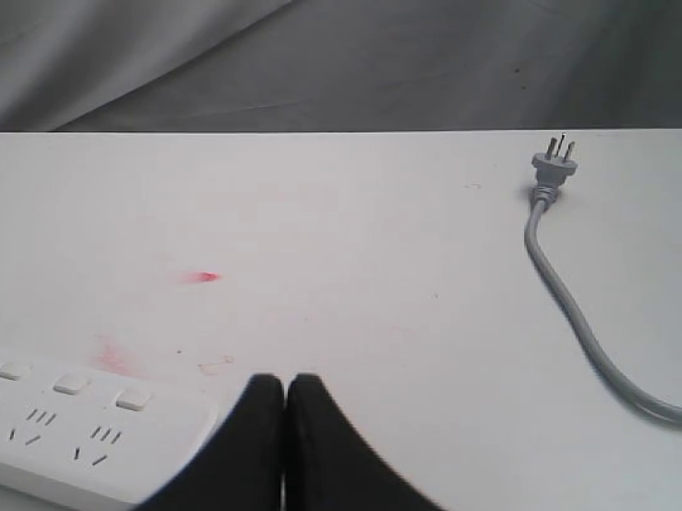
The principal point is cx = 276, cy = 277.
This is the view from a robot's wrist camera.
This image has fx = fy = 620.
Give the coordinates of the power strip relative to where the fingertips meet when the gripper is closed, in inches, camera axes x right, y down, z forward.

(-3.8, 1.9, 7.6)

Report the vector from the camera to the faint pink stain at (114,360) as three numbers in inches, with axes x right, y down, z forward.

(-4.2, 2.1, 16.1)

